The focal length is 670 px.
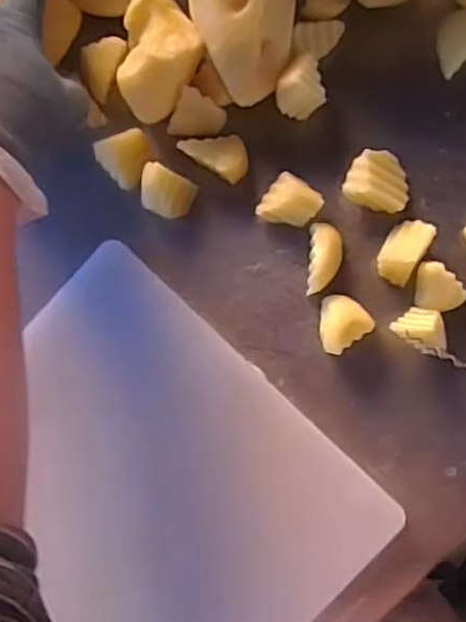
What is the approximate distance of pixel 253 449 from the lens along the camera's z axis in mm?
404

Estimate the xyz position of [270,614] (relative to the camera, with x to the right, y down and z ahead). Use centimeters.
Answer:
(2.3, 18.7, 39.8)

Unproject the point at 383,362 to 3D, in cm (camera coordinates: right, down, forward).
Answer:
(9.4, 3.2, 40.9)

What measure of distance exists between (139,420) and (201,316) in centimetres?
7.5

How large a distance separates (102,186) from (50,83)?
0.278 ft

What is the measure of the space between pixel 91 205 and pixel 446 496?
290 mm

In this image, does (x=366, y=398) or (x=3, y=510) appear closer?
(x=3, y=510)

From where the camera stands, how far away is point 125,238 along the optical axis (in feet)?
1.421

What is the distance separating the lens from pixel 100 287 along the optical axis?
16.24 inches

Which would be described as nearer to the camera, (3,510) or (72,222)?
(3,510)

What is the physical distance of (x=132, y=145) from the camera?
416 mm

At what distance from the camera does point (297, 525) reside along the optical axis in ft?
1.309

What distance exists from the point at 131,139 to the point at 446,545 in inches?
12.49

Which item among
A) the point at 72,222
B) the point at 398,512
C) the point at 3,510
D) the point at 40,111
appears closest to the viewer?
the point at 3,510

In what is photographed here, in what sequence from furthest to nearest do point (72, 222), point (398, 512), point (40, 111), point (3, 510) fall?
point (72, 222) → point (398, 512) → point (40, 111) → point (3, 510)

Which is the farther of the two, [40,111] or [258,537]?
[258,537]

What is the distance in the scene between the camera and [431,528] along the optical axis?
0.402 metres

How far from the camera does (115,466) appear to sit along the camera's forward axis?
0.405 meters

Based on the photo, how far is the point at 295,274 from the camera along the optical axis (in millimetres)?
419

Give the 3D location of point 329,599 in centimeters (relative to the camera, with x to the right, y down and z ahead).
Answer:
(5.9, 17.7, 39.5)

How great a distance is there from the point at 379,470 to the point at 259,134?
8.92 inches

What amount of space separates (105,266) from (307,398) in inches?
5.87

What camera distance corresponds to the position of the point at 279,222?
417 mm
